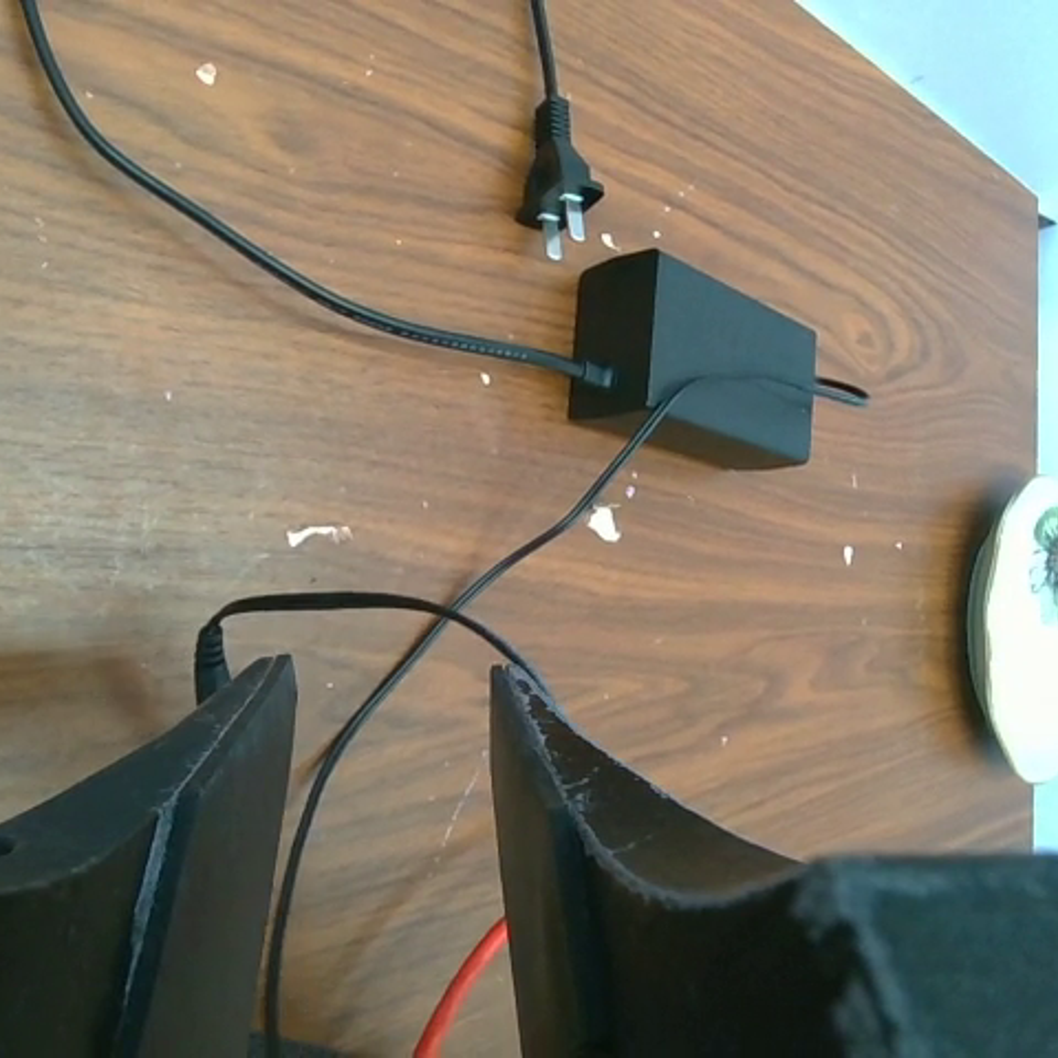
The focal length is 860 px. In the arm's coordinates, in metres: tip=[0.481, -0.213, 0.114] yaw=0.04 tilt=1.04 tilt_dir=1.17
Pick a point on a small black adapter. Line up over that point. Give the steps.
Small black adapter: pixel (655, 318)
Where the gripper would land: (183, 643)
Offset right in the picture ≈ 0.147 m
Offset up in the picture ≈ 0.105 m
Picture right, in the arm's axes = (cos(yaw), sin(yaw)) = (cos(0.04), sin(0.04)) = (0.999, 0.040)
Picture up, in the arm's axes = (-sin(yaw), cos(yaw)) = (-0.040, 0.999)
Move = offset right · picture right + offset up · picture up = 0.147 · (0.999, 0.040) + 0.105 · (-0.040, 0.999) = (0.143, 0.111) m
Goal = tip + move = (0.481, -0.213) + (0.143, 0.111) = (0.624, -0.102) m
Length of the move = √(0.143² + 0.111²) = 0.181 m
Lined up before the move (within 0.02 m)? 0.181 ≥ 0.02, so no
